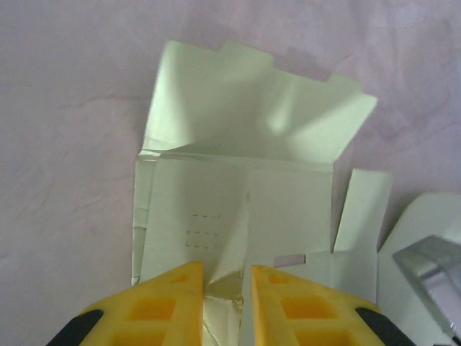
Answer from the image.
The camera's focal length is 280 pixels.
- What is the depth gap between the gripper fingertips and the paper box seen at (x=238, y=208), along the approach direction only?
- Roughly 0.025 meters.
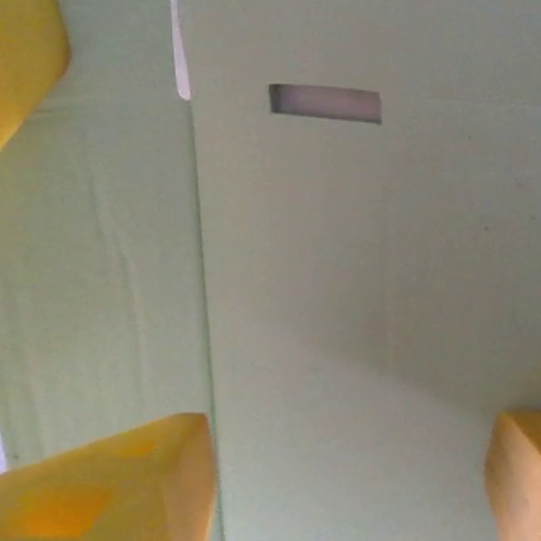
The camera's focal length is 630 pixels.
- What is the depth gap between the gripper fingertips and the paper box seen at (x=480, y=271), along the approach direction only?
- Roughly 0.007 meters.
